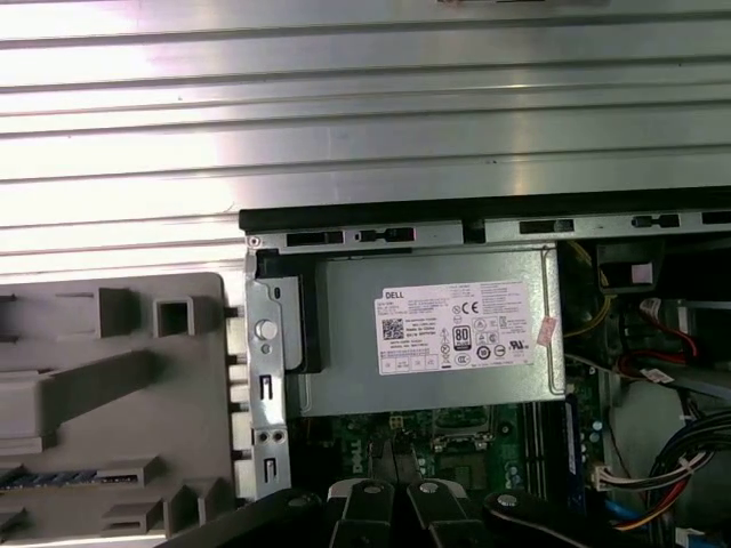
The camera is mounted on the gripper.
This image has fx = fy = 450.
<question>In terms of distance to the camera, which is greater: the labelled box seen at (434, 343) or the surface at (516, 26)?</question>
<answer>The surface at (516, 26).</answer>
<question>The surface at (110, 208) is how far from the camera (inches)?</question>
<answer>15.0 inches.</answer>
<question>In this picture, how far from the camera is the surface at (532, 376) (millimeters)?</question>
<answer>225 millimeters.</answer>
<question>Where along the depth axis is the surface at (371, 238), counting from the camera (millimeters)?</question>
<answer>215 millimeters.</answer>
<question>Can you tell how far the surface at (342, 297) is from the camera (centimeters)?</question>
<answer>22.3 centimeters.</answer>
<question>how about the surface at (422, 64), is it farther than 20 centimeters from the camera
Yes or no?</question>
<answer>Yes.</answer>
